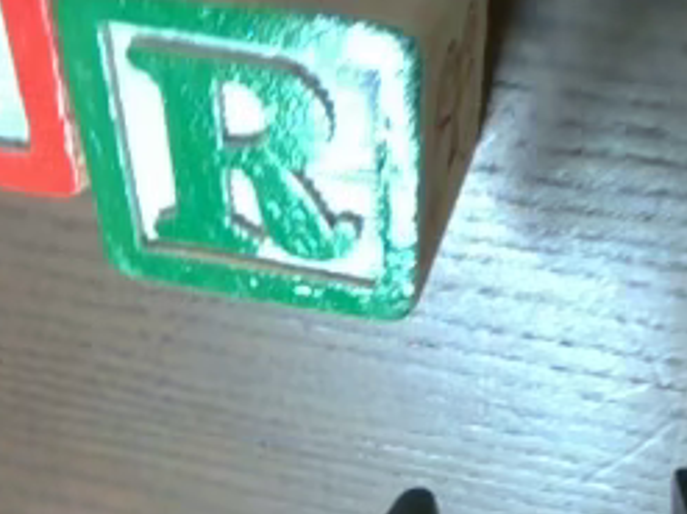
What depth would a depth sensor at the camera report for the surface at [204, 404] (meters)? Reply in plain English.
The estimated depth of the surface at [204, 404] from the camera is 0.149 m.
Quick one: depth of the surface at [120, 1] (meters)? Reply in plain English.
Along the camera's viewing axis, the surface at [120, 1] is 0.073 m out.
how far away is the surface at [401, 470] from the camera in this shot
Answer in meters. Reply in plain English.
Along the camera's viewing axis, the surface at [401, 470] is 0.145 m out.
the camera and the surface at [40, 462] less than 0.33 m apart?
yes
